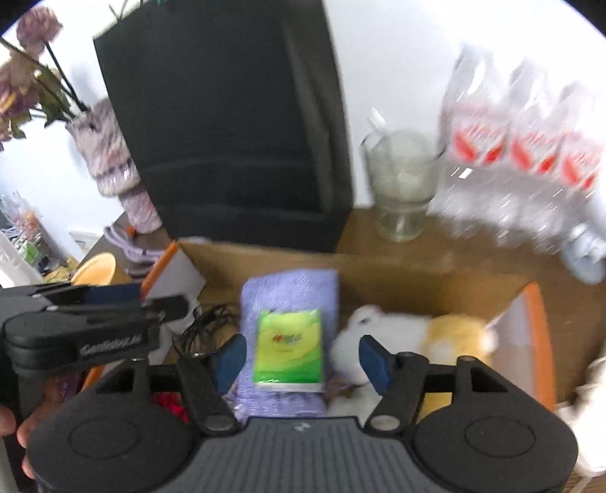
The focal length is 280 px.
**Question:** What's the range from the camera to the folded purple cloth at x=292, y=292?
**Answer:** approximately 232 mm

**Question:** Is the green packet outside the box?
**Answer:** No, the green packet is in the box, on top of a purple cloth.

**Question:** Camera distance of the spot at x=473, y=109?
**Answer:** approximately 190 mm

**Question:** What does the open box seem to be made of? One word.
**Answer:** Cardboard

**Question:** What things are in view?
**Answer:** A black bag, flowers in a wrapped vase, a glass cup, clear bottles with red and white labels, and an open box holding a purple cloth, a green packet, dark cables and white and yellow plush toys are in view, along with the black gripper.

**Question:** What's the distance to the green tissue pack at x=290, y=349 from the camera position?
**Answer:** approximately 203 mm

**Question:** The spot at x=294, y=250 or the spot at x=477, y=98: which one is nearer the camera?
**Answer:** the spot at x=477, y=98

